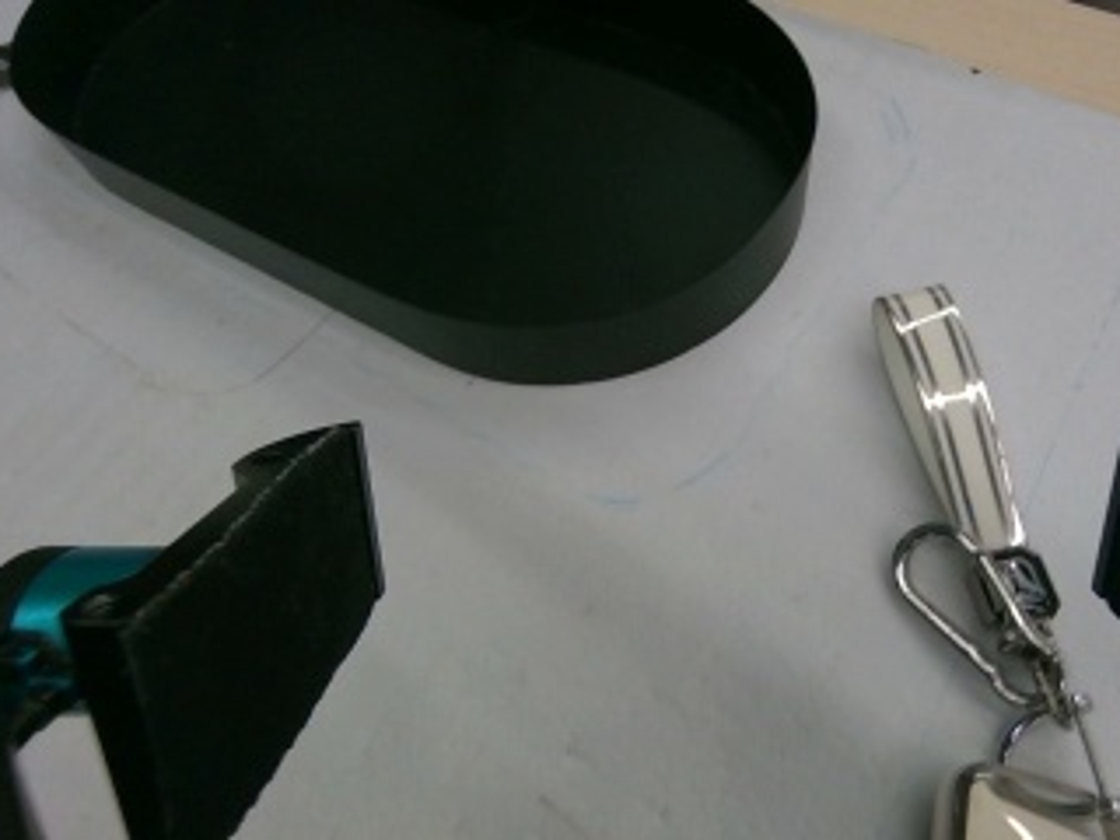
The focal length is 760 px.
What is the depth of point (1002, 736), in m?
0.166
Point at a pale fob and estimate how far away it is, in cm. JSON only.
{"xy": [1002, 803], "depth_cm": 14.9}
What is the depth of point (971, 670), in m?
0.173
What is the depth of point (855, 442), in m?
0.202
